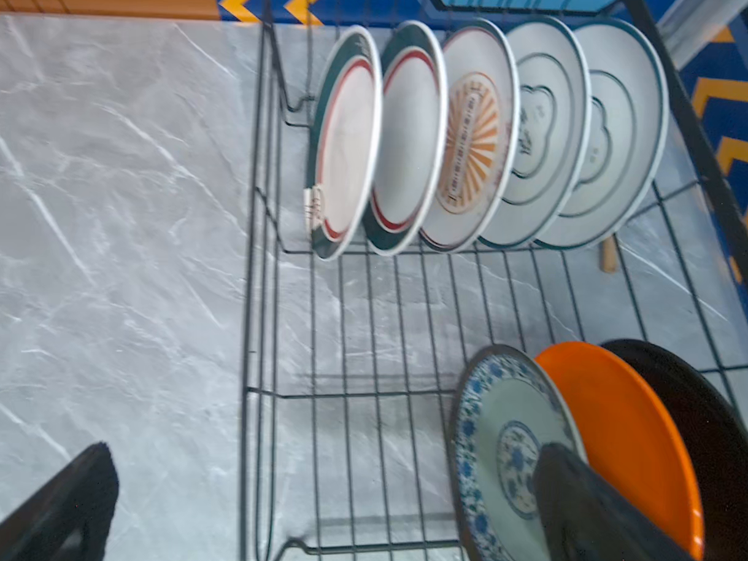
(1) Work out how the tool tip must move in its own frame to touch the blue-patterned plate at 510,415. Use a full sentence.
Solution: Shift 13.1 cm to the right, 15.7 cm down and 14.5 cm forward.
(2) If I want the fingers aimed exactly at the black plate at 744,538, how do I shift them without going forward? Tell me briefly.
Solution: I'd say 22.0 cm to the right and 14.7 cm down.
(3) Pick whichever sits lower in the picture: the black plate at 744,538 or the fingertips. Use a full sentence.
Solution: In the picture, the black plate at 744,538 appears lower than the fingertips.
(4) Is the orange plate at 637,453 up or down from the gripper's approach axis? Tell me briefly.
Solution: Move down.
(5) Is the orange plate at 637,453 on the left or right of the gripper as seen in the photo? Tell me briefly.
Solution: I'm going with right.
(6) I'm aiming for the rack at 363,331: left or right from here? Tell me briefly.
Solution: Right, as far as I can tell.
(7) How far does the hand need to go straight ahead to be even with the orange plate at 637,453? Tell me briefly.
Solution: 10.3 cm ahead.
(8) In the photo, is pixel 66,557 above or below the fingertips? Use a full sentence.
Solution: In the photo, pixel 66,557 is below the fingertips.
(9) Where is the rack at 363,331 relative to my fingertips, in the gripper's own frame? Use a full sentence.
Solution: You'd move 3.3 cm to the right, 16.3 cm down and 23.9 cm forward.
